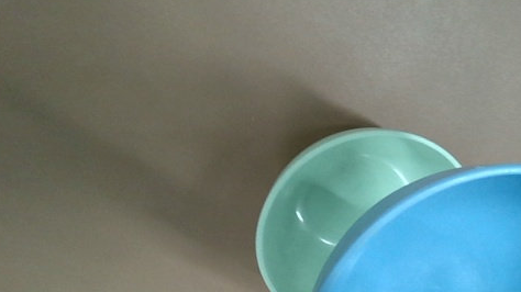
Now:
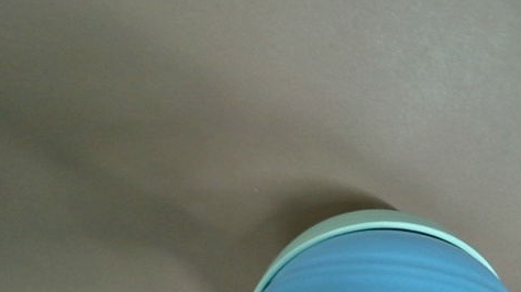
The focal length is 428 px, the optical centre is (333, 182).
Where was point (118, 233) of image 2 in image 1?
[124, 155]
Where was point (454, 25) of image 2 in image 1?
out of view
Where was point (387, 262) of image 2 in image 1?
moved
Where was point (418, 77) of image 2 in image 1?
[402, 19]
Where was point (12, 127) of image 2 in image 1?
[22, 50]
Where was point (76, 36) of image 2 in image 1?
out of view
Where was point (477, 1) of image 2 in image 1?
out of view
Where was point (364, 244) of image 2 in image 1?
moved
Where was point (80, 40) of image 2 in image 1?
out of view
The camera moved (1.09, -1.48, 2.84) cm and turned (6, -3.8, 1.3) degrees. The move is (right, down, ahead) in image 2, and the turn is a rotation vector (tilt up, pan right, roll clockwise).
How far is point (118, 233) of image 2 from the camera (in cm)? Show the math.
In image 1: (124, 155)
Lens distortion: small
Corrected for the turn = (124, 155) rotated by (-6, 3.8, -1.3) degrees = (158, 204)
Parallax in x = 158 - 118 = 40 px
Pixels from centre = 158 - 333 = -175 px
Depth = (focal length × move right - pixels from centre × move ahead) / parallax = (428 × 1.09 - (-175) × 2.84) / 40 = (466.52 - (-497)) / 40 = 963.52 / 40 = 24.1 cm
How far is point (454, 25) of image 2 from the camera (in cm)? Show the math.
In image 1: out of view, so can't triangulate
Estimated depth ≈ 23.0 cm
